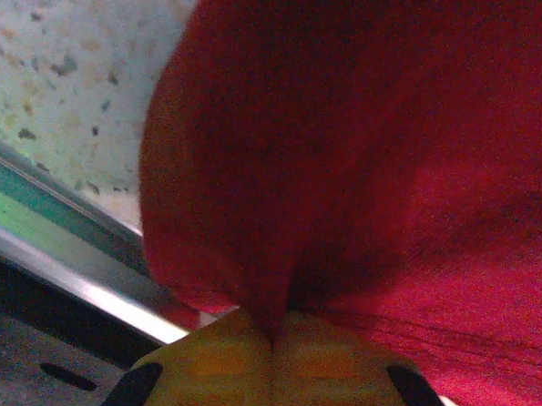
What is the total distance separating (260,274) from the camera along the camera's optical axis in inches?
3.20

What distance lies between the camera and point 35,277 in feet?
0.288

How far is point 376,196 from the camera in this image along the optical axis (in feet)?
0.233

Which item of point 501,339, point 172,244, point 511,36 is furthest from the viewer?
point 501,339

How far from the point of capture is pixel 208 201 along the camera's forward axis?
0.231 feet

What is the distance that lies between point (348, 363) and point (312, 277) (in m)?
0.022

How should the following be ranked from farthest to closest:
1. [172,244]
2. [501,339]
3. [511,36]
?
1. [501,339]
2. [172,244]
3. [511,36]

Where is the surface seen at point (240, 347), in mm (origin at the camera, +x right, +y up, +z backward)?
(-6, -28, -70)

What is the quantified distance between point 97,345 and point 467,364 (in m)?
0.107

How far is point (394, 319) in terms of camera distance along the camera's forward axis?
0.095m

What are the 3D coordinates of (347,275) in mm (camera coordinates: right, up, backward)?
(18, -17, -84)

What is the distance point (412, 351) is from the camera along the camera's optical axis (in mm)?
103

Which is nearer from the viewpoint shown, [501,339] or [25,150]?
[25,150]

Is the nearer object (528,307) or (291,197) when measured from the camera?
(291,197)

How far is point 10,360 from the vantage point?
9.4 cm

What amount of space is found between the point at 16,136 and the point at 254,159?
0.045 metres

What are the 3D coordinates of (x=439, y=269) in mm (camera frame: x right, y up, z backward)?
(40, -16, -84)

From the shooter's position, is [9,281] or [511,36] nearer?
[511,36]

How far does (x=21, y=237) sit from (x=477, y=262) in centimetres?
10.6

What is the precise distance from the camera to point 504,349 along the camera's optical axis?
104 mm

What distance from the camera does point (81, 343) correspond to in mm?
91

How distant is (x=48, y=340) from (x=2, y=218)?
3.3 centimetres
